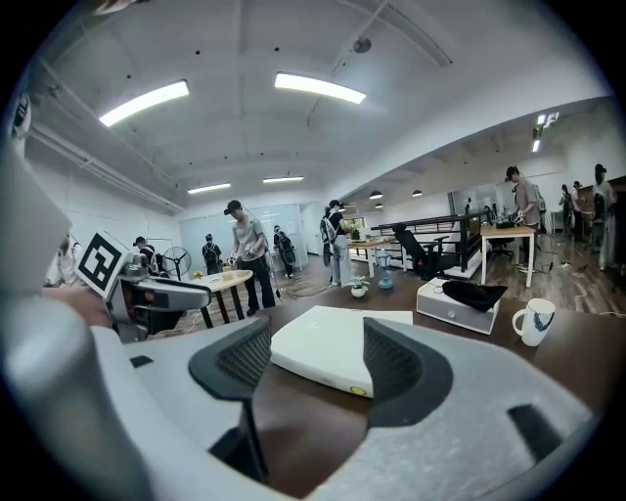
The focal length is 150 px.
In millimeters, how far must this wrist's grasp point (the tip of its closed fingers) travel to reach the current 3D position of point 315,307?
437

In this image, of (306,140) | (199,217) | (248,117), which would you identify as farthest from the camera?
(199,217)

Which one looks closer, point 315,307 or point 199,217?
point 315,307

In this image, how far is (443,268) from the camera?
1.563 meters

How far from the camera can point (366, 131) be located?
2.888m

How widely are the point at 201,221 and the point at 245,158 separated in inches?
104.57

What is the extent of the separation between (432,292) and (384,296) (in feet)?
0.741

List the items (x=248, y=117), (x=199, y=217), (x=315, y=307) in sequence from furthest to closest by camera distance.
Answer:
(x=199, y=217) > (x=248, y=117) > (x=315, y=307)

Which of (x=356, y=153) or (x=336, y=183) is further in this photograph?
(x=336, y=183)

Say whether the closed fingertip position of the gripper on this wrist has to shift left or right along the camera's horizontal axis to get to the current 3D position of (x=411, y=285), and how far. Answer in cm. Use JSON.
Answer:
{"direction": "right", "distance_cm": 48.6}

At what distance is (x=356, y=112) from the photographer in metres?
2.622

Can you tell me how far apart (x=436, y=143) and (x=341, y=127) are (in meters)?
2.460

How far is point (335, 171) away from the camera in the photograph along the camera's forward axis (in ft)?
15.113

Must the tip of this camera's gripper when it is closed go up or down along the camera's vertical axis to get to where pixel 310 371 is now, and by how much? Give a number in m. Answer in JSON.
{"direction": "down", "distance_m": 0.225}

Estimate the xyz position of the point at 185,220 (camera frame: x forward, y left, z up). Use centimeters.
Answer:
(417.6, 452.2, 88.4)

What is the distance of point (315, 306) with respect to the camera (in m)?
0.516

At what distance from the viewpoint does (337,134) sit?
3515 mm

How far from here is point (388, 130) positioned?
2381 mm

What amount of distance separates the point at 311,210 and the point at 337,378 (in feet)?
19.236

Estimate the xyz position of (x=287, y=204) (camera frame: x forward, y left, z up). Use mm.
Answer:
(5297, 1005, 1550)

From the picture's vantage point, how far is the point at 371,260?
247.5 centimetres

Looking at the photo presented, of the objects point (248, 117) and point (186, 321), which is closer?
point (186, 321)

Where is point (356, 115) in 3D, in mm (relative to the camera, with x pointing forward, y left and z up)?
(2749, -999, 3071)

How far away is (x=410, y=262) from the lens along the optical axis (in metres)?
2.852

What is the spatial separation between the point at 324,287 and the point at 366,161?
314.1 cm

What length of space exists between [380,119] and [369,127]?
15.20 inches

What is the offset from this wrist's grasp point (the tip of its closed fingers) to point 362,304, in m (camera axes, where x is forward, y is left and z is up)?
(0.468, -0.208, -0.193)
